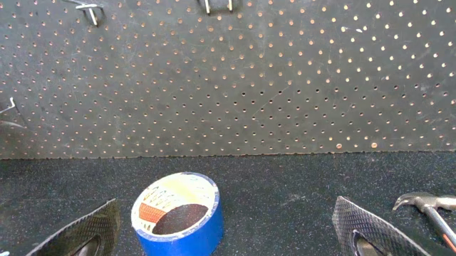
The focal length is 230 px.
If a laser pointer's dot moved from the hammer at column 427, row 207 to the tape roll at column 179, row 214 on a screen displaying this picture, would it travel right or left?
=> Left
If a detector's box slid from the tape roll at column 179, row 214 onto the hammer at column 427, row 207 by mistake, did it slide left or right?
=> Right
